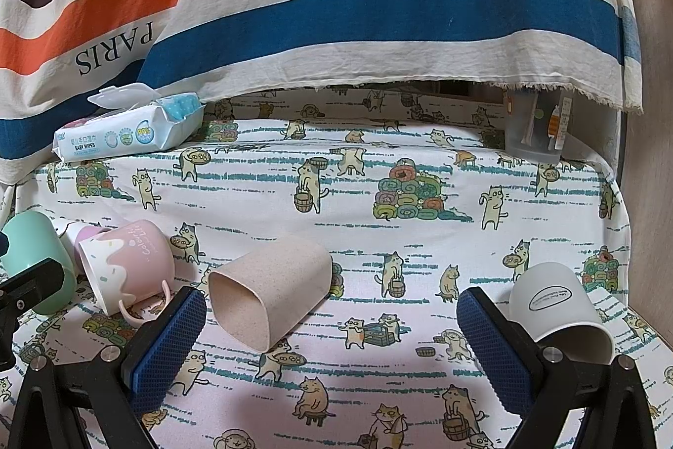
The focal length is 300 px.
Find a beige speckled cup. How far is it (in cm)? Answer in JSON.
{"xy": [270, 292], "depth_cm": 22.0}
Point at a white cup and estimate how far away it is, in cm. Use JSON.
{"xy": [562, 315], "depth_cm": 15.1}
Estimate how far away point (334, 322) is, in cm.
27.3
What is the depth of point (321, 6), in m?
0.279
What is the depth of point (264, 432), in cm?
15.3
